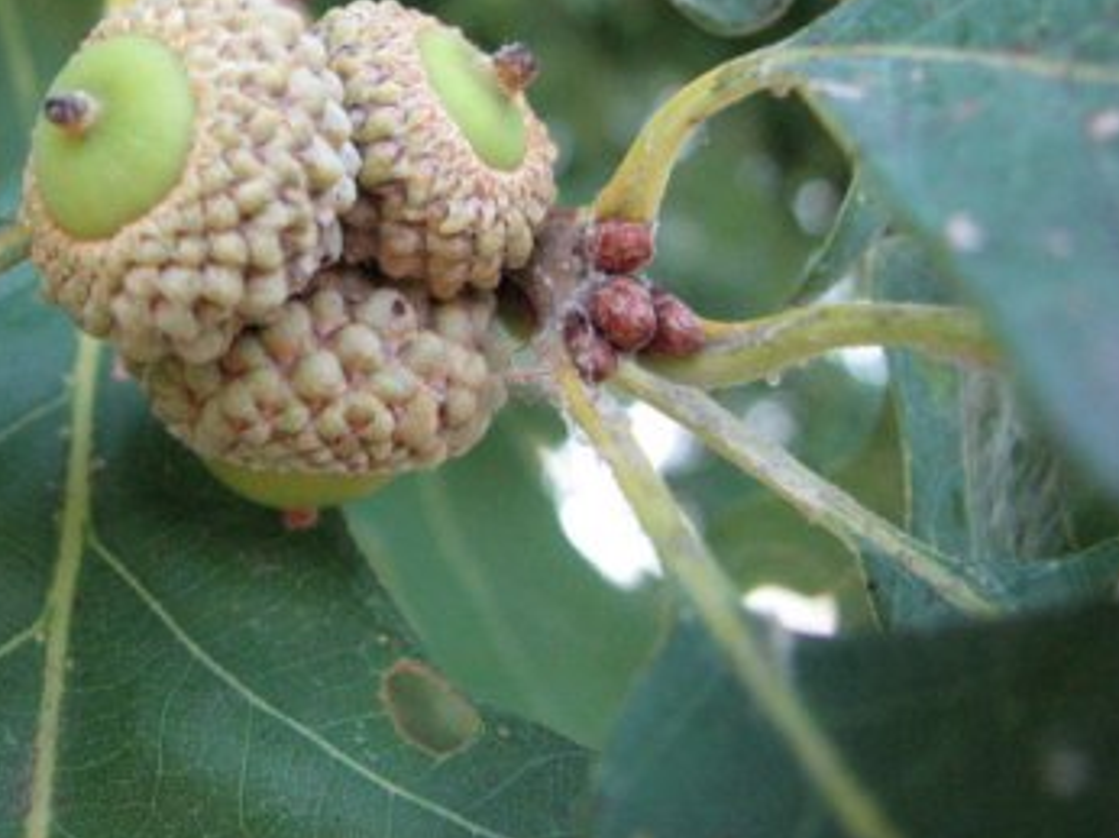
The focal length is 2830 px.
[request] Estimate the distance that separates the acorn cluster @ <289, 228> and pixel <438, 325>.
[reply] Just about 1.0 cm.
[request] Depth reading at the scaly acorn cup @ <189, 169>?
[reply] The depth is 11.6 cm.
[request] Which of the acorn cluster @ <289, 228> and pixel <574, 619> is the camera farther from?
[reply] Pixel <574, 619> is farther.
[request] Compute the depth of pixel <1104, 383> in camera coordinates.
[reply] Roughly 9.5 cm.
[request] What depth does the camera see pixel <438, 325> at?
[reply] It's about 12.4 cm away.
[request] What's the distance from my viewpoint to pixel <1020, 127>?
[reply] It's about 10.5 cm away.
